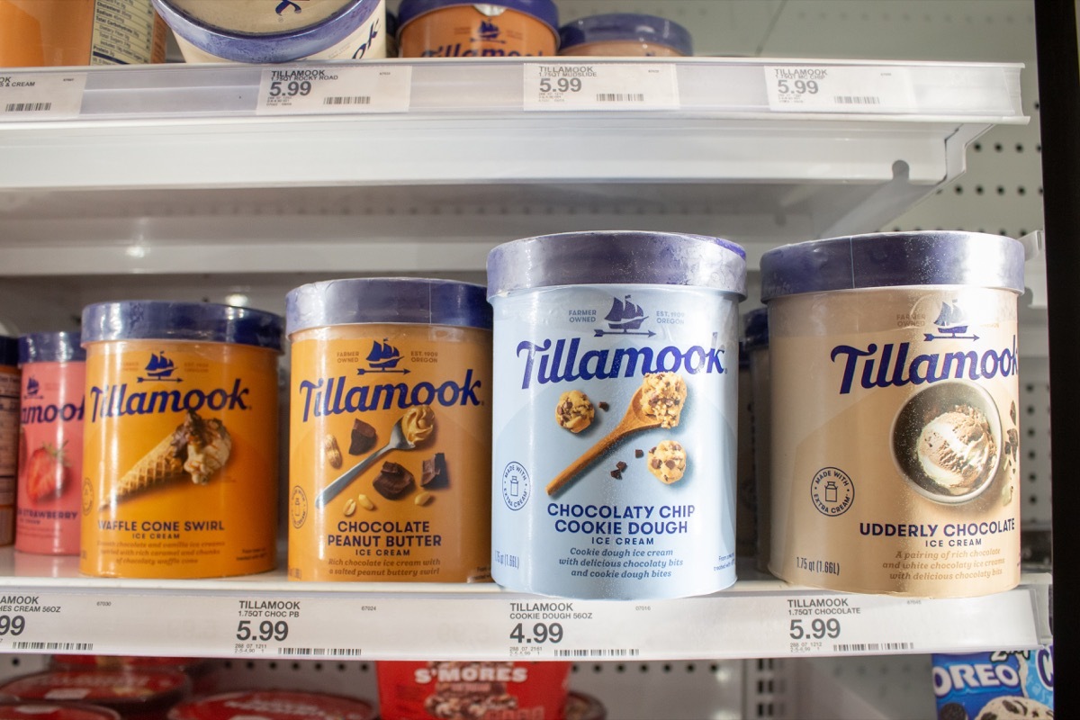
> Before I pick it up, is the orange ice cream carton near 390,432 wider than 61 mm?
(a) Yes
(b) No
(a)
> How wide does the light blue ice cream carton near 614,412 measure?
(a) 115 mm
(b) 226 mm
(a)
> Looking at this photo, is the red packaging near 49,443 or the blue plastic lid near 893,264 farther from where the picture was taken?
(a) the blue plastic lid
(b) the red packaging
(b)
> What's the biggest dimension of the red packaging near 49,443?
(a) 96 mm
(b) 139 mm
(b)
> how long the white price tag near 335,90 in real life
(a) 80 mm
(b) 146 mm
(a)
